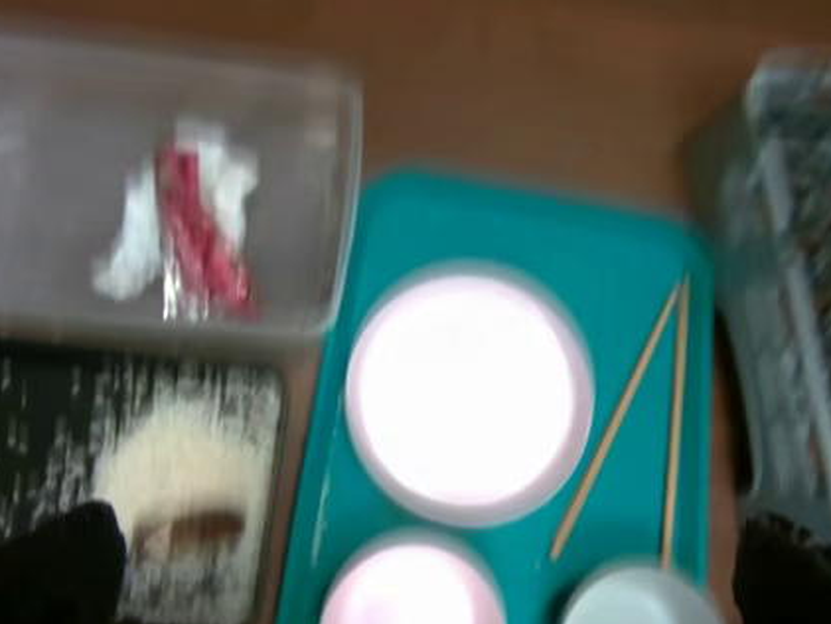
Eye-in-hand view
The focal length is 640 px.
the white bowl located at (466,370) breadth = 19 cm
